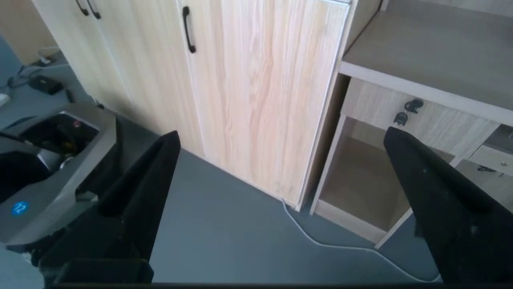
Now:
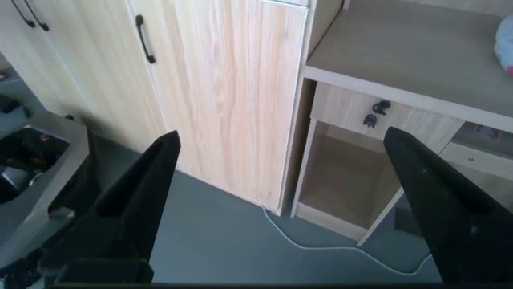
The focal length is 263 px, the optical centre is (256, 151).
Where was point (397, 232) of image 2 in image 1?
[417, 239]
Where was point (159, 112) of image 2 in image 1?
[192, 101]
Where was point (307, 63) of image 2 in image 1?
[343, 59]
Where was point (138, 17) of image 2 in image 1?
[185, 8]
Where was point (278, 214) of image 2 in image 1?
[297, 210]
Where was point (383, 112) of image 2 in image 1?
[415, 111]
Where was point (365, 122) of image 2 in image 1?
[395, 120]
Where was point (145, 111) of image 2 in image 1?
[179, 99]
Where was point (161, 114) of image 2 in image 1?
[195, 103]
